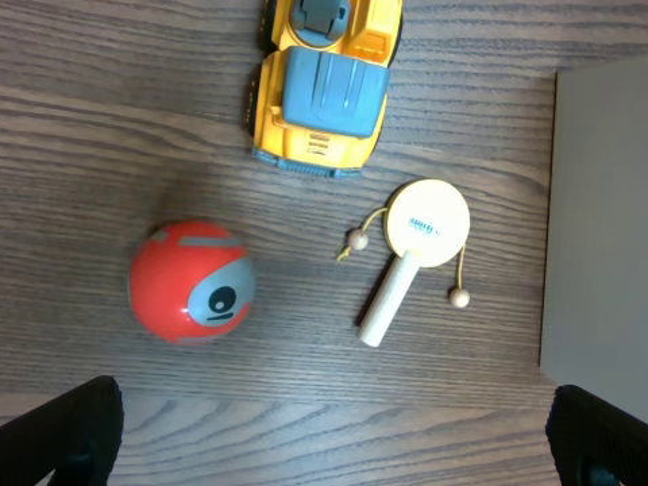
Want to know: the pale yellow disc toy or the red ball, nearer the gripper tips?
red ball
